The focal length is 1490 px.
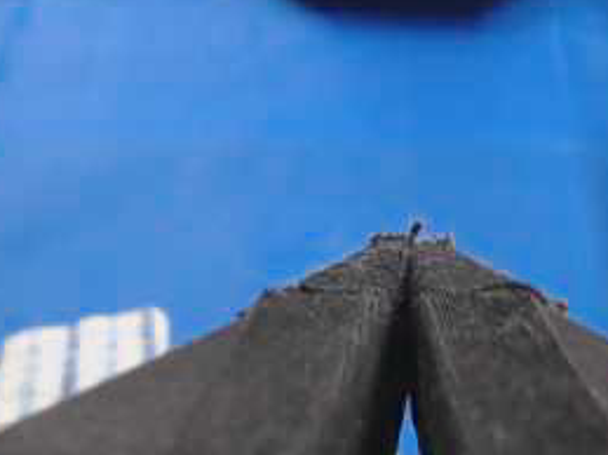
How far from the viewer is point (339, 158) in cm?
67.0

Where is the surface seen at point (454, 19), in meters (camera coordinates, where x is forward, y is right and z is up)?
(0.779, 0.079, 0.109)

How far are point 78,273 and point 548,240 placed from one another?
7.56 inches

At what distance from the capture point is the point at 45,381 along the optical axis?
51.4 cm

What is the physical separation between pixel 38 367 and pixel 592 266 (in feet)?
0.740

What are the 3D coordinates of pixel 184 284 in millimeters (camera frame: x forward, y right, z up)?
(591, -47, -23)

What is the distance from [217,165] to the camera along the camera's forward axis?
26.12 inches

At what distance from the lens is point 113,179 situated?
0.654 metres

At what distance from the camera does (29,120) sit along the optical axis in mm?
696

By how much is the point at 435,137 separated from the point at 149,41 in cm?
16.4

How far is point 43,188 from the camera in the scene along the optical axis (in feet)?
2.127

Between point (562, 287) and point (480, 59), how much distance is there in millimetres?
190

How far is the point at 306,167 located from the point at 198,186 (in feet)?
0.162

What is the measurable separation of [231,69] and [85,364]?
252 mm

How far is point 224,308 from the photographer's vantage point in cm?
57.7

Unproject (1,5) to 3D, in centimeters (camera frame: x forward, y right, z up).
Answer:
(78.7, -15.7, 11.6)

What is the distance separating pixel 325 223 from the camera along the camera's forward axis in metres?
0.626

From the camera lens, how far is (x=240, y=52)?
75.0 centimetres
